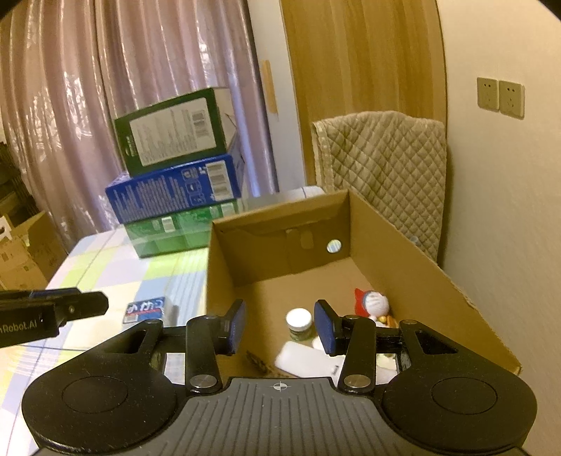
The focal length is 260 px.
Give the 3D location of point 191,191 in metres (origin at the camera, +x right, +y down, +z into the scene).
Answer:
(-0.168, -0.097, 0.471)

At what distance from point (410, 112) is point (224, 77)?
101.6 centimetres

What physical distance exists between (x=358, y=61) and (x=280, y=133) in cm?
47.7

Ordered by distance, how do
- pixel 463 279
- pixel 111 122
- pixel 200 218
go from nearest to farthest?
pixel 200 218
pixel 463 279
pixel 111 122

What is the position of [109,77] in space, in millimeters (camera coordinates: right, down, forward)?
(-922, -895, 984)

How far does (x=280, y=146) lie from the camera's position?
1067mm

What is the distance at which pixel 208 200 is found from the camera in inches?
19.08

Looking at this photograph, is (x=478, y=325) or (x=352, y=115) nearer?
(x=478, y=325)

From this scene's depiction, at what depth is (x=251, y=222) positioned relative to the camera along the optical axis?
372 mm

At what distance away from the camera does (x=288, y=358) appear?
0.29 m

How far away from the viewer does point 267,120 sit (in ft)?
4.39

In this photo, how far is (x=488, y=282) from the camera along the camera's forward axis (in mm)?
635

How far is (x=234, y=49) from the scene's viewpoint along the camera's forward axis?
111.7cm

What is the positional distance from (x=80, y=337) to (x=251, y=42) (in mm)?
1422

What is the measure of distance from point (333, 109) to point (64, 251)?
4.768 ft

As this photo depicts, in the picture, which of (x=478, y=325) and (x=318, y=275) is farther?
(x=318, y=275)

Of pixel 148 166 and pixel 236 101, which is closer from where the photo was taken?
pixel 148 166

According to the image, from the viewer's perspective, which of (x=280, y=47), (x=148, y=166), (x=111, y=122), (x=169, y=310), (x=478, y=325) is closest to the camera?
(x=478, y=325)

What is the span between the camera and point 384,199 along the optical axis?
0.69 m

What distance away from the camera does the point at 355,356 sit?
69 mm

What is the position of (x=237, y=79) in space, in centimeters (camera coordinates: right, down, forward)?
(-23.3, -89.5, 122.4)

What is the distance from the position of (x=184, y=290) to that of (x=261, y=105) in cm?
118.7

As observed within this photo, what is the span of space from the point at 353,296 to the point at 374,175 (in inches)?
16.13
